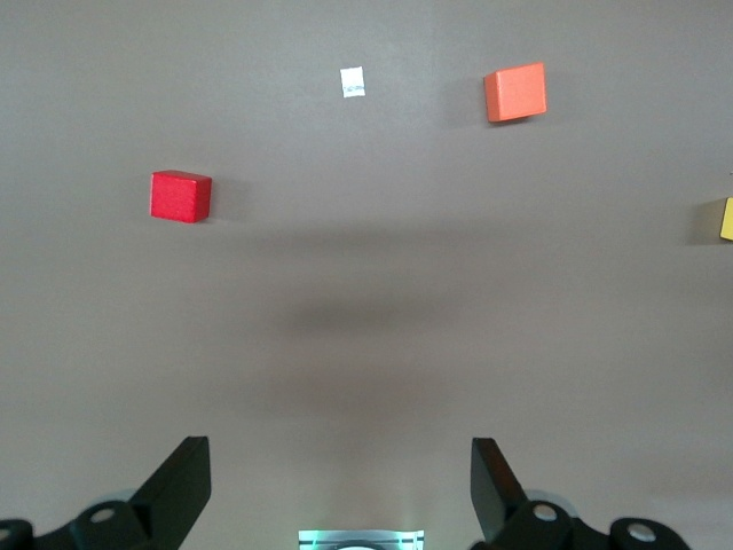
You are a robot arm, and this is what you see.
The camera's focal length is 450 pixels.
[request] Does the orange cube near <515, 92> appear closer to the camera than the spot at pixel <242, 343> in this picture?
[reply] yes
[request] How far apart, point to point, are the orange cube near <515, 92> and the spot at pixel <242, 343>? No need to be exact.
[reply] about 447 millimeters
[request] How far from the camera would you say the spot at pixel <131, 180> is? No need to be exact.
[reply] about 527 millimeters
